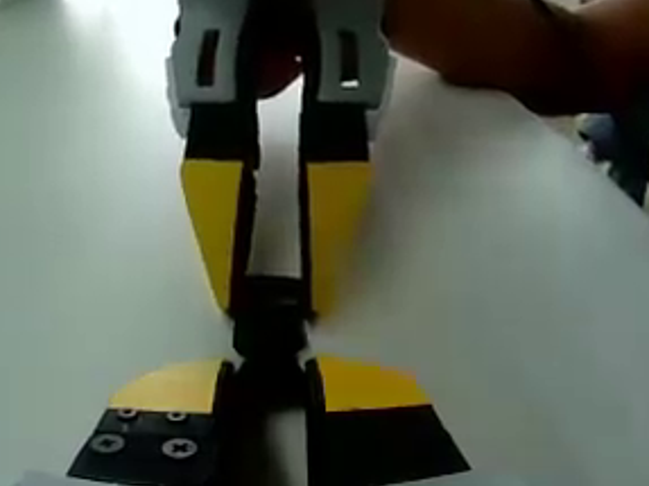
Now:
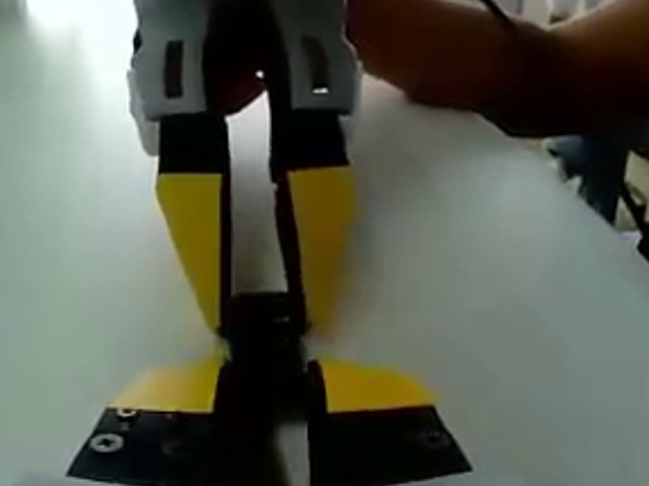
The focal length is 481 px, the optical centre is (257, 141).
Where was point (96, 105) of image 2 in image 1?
[129, 90]
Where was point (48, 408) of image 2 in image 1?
[83, 377]
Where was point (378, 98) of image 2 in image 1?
[413, 82]
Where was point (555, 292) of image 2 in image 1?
[576, 274]
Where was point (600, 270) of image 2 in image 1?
[621, 252]
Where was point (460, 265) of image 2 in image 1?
[484, 245]
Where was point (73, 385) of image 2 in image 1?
[108, 355]
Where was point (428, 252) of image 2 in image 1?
[453, 231]
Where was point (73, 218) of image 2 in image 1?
[109, 198]
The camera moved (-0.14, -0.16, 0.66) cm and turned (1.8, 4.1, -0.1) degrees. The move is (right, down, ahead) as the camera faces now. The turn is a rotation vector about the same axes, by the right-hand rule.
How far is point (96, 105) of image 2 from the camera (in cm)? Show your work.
Same point in image 1: (129, 90)
Lens distortion: too large to triangulate
Depth ≈ 33.0 cm
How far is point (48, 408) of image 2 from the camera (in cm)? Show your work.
Same point in image 1: (83, 377)
Lens distortion: too large to triangulate
Depth ≈ 11.4 cm
